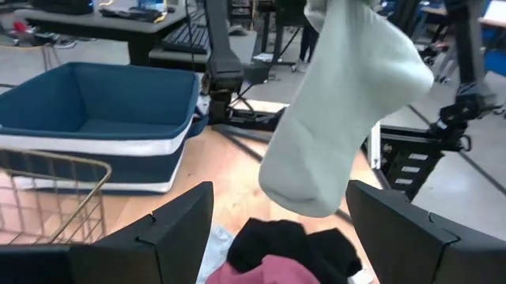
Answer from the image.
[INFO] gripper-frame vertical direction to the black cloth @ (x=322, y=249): down
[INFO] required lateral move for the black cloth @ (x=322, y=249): right
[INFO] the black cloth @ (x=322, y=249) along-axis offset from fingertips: 6 in
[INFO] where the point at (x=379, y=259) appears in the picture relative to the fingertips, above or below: below
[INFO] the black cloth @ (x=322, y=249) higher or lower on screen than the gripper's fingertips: lower
